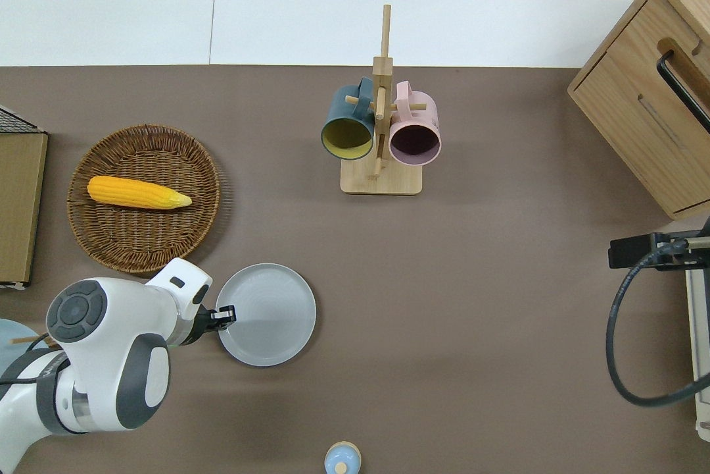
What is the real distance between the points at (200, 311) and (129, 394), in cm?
19.9
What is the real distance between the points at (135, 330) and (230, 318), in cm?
22.0
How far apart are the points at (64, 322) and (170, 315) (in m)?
0.13
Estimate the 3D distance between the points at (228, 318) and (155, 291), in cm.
16.8
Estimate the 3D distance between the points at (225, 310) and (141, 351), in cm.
23.4
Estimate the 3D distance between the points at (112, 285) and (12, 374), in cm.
15.1
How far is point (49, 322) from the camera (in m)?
0.49
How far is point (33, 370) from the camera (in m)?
0.52
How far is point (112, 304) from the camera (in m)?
0.51
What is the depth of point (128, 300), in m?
0.53
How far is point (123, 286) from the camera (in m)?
0.53
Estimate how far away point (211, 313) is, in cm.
72.9
